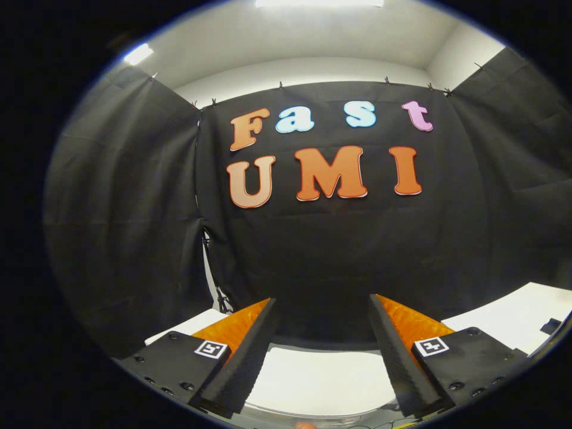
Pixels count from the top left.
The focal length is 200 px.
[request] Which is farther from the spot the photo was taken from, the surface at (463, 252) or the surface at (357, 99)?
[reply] The surface at (357, 99).
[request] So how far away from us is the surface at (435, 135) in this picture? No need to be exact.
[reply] 86 centimetres.
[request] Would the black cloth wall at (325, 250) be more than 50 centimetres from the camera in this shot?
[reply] Yes.
